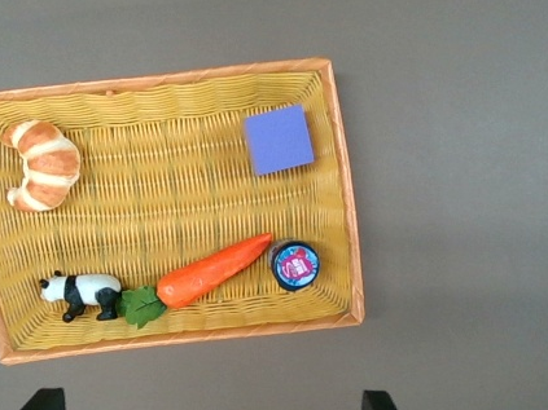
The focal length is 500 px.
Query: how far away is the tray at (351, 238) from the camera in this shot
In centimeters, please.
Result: 52.8 cm
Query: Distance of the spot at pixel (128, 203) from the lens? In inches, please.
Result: 22.4 in
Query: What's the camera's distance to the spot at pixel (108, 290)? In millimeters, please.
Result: 539 mm
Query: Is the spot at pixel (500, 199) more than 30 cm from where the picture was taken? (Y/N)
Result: Y
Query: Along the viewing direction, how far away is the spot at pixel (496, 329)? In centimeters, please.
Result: 61.7 cm
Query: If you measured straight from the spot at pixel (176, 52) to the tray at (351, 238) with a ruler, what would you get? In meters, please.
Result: 0.288 m
